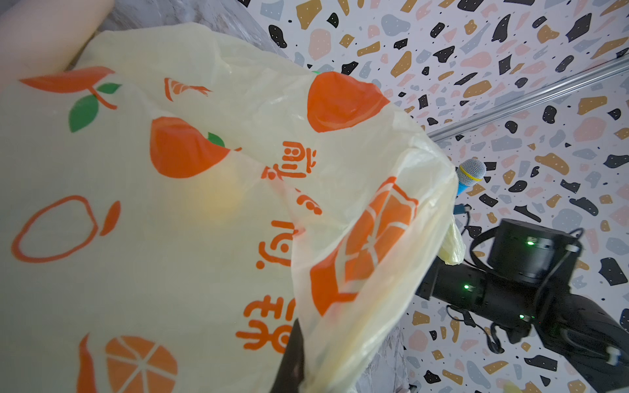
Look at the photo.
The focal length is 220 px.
The point at (316, 64) is at a depth of 51 cm.
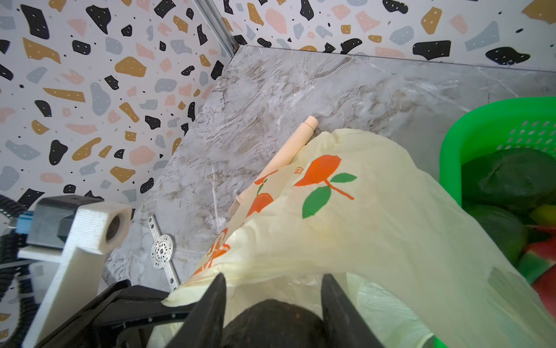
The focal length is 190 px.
The point at (176, 57) is at a depth of 53 cm.
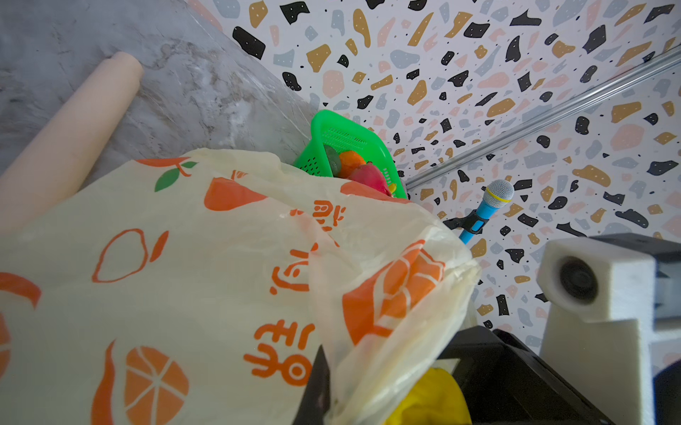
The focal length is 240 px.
The point at (486, 256) is at a depth of 73 cm.
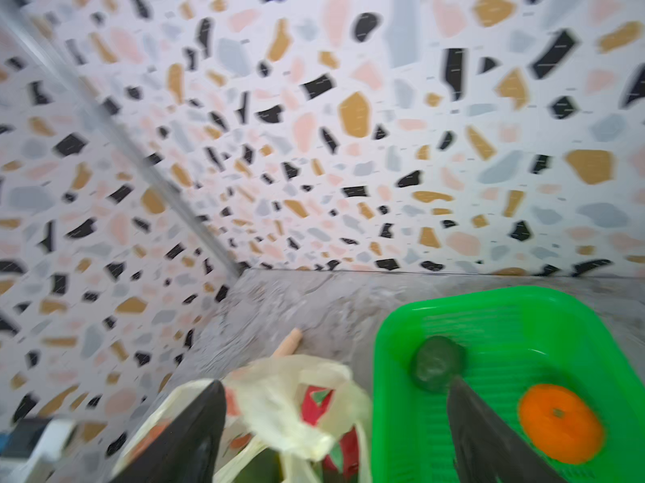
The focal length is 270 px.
The point at (442, 414) is at a depth of 37 cm.
